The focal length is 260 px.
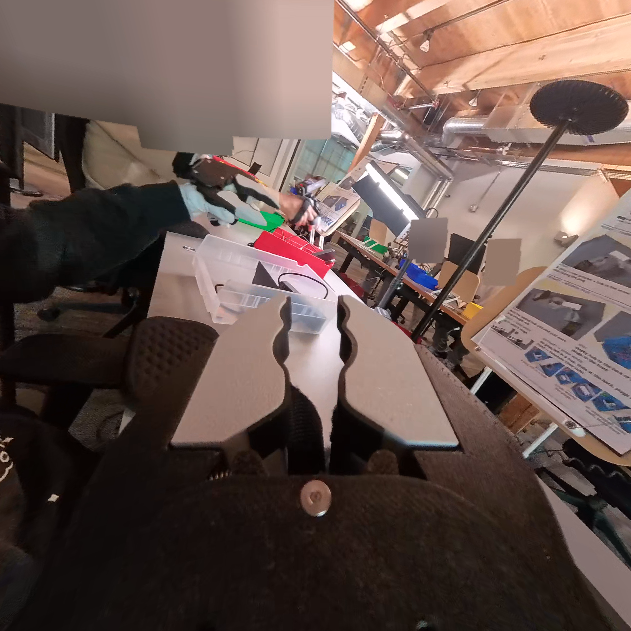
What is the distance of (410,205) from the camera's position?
87.3 cm

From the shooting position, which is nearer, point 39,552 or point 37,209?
point 39,552

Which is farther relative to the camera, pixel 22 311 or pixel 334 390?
pixel 22 311

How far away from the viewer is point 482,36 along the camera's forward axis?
3.225 metres

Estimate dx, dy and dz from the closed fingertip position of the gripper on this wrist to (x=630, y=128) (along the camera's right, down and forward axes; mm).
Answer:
(2798, -1651, 2207)

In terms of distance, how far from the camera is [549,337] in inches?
19.77

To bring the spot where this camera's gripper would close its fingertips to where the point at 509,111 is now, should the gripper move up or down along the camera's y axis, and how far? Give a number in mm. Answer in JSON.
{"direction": "up", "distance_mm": 2486}

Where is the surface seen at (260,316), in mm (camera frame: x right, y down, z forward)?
(-23, 1, 108)

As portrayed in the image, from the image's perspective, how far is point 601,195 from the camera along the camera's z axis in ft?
13.232

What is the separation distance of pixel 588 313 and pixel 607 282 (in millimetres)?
67

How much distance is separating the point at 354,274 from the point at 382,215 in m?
3.939

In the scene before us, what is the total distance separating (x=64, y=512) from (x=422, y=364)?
0.330 metres

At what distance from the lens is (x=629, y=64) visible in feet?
7.372

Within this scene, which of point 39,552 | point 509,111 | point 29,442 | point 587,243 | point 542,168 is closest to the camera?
point 39,552

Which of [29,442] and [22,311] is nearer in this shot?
[29,442]

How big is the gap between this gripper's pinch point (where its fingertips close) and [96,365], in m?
0.399

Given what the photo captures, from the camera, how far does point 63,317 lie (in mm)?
1221

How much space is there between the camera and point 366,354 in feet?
0.295

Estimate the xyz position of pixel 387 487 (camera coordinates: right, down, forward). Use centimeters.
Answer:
(1.4, 3.3, 5.2)

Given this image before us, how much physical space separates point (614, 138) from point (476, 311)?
247.3cm

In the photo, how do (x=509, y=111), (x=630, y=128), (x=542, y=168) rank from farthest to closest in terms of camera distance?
(x=542, y=168) > (x=509, y=111) > (x=630, y=128)

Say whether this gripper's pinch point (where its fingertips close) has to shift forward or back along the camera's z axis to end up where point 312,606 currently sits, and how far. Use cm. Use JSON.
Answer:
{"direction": "back", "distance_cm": 10.7}

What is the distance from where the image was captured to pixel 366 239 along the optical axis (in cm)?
331.2

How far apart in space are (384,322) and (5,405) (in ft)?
1.348

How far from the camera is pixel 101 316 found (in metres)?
1.323

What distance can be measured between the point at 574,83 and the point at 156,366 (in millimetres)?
1933

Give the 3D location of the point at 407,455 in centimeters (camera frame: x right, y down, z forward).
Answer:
(2.2, 3.3, 6.3)
